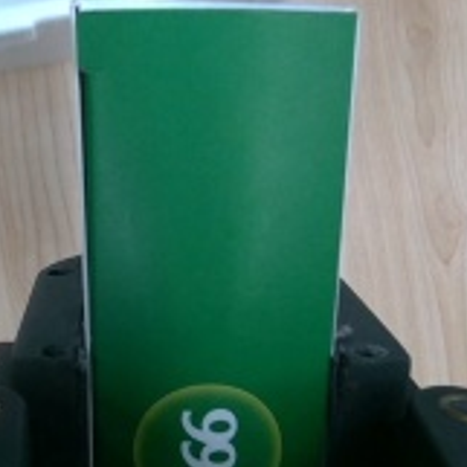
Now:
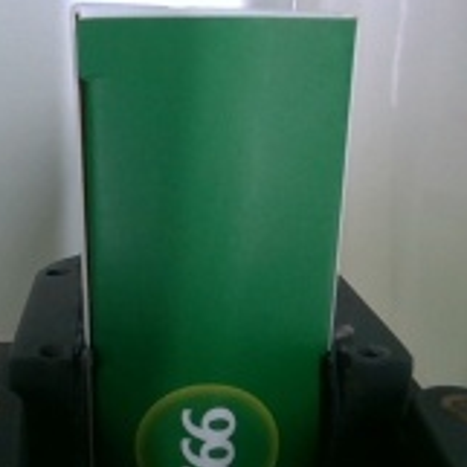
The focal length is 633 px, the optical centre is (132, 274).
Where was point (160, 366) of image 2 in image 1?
moved
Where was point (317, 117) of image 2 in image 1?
moved
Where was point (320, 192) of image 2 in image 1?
moved
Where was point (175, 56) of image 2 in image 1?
moved
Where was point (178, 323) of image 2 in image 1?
moved
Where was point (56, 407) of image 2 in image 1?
on the gripper
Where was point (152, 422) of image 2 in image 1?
moved
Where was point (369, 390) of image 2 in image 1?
on the gripper
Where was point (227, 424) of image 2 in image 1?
moved
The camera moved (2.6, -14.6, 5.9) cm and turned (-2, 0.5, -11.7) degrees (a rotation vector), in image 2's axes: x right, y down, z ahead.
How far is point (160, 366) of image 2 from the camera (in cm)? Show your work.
Match in image 1: it moved, so can't triangulate
Depth by eye ≈ 7.8 cm
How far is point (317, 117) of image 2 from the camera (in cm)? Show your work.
Match in image 1: it moved, so can't triangulate
Depth by eye ≈ 7.1 cm
